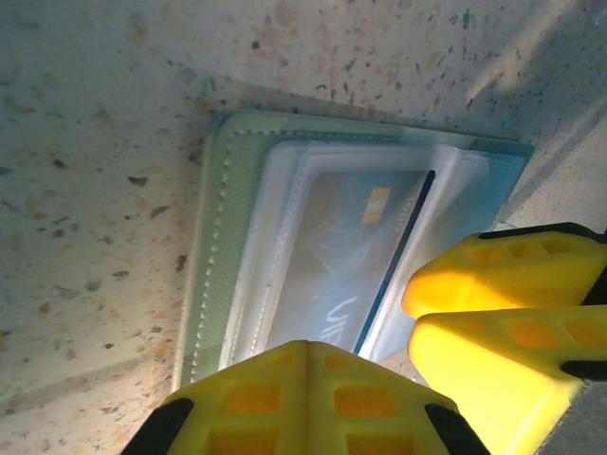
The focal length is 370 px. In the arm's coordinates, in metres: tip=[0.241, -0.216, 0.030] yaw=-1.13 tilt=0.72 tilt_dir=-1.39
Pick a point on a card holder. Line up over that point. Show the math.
Card holder: pixel (213, 246)
Spot straight below the gripper: (275, 328)
Gap right in the picture ≈ -0.012 m
Gap up in the picture ≈ 0.036 m
Picture right, in the arm's axes = (cos(yaw), sin(yaw)) = (cos(-1.13), sin(-1.13)) = (0.427, -0.904)
Picture up, in the arm's axes = (-sin(yaw), cos(yaw)) = (0.904, 0.427)
Move = gap right × picture right + gap up × picture up = -0.012 × (0.427, -0.904) + 0.036 × (0.904, 0.427) = (0.027, 0.026) m
New position = tip + move = (0.241, -0.216) + (0.027, 0.026) = (0.268, -0.190) m
Length of the move = √(0.027² + 0.026²) = 0.037 m
Lined up to begin with (within 0.02 m)? 0.037 ≥ 0.02, so no
